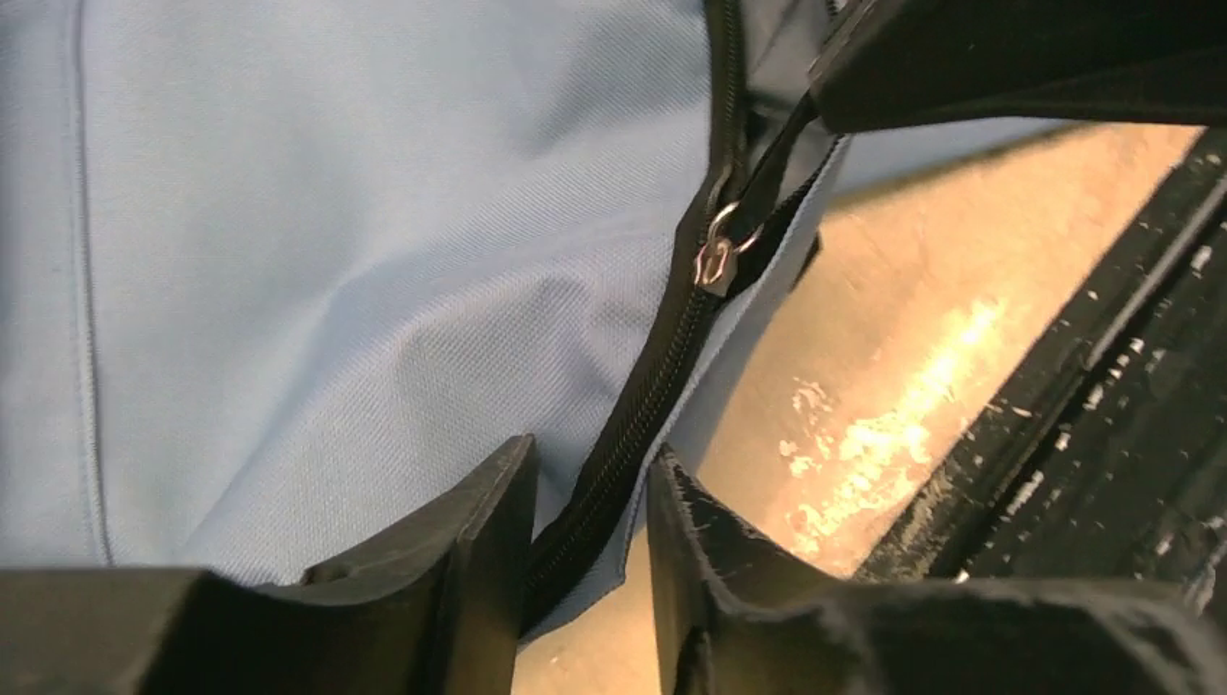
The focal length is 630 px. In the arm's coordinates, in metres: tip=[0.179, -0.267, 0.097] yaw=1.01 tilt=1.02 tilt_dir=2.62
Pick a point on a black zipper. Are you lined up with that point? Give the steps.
Black zipper: at (569, 546)
Spot straight below the gripper: (590, 453)
Error right in the picture ≈ -0.004 m
Error up in the picture ≈ -0.020 m
Picture right, in the arm's axes = (cos(yaw), sin(yaw)) = (cos(1.01), sin(1.01)) = (0.532, 0.847)
Picture up, in the arm's axes = (-sin(yaw), cos(yaw)) = (-0.847, 0.532)
Move = error right * picture right + error up * picture up = -0.004 * (0.532, 0.847) + (-0.020) * (-0.847, 0.532) = (0.015, -0.014) m
New position = tip + move = (0.179, -0.267) + (0.015, -0.014) = (0.194, -0.281) m
Distance to move = sqrt(0.015^2 + (-0.014)^2) = 0.021 m
Lined up (within 0.02 m)? 0.021 >= 0.02, so no
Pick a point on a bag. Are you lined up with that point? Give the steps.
Bag: at (363, 206)
Spot straight below the gripper: (590, 453)
Error right in the picture ≈ -0.066 m
Error up in the picture ≈ 0.068 m
Picture right, in the arm's axes = (cos(yaw), sin(yaw)) = (cos(1.01), sin(1.01)) = (0.532, 0.847)
Picture up, in the arm's axes = (-sin(yaw), cos(yaw)) = (-0.847, 0.532)
Move = error right * picture right + error up * picture up = -0.066 * (0.532, 0.847) + 0.068 * (-0.847, 0.532) = (-0.093, -0.020) m
New position = tip + move = (0.179, -0.267) + (-0.093, -0.020) = (0.086, -0.287) m
Distance to move = sqrt((-0.093)^2 + (-0.020)^2) = 0.095 m
Lined up (within 0.02 m)? 0.095 >= 0.02, so no
